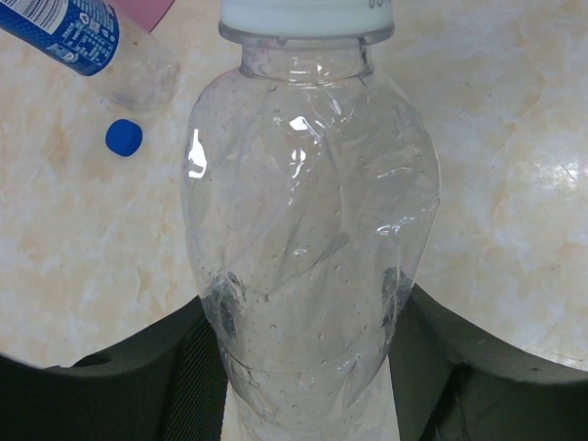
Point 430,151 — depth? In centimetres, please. 25.9 cm
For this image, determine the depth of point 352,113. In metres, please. 0.085 m
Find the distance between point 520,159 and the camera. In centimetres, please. 23.8 cm
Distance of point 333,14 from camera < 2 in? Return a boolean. False
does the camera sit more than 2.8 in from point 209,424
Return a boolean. True
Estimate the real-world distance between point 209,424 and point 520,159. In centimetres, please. 22.1 cm
